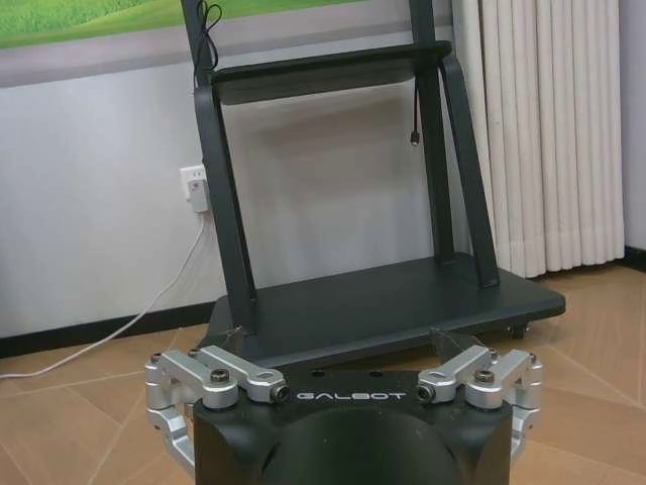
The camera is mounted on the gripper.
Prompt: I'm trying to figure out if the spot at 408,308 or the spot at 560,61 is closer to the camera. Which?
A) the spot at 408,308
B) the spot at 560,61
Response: A

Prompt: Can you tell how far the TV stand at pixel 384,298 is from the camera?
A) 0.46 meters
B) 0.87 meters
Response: B

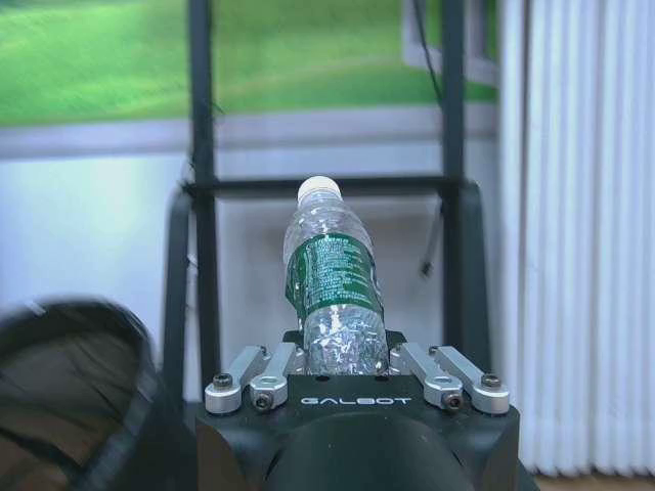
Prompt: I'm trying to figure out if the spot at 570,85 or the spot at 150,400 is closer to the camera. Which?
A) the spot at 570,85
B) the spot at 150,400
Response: B

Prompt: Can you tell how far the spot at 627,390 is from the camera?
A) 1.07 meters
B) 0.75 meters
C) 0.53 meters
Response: B

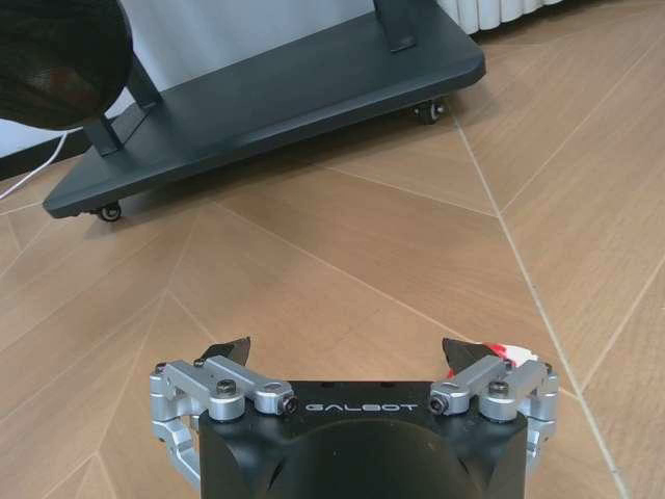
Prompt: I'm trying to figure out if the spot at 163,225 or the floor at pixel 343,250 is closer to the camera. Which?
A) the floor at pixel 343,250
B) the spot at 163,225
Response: A

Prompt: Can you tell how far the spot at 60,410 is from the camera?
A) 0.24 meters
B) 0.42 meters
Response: B

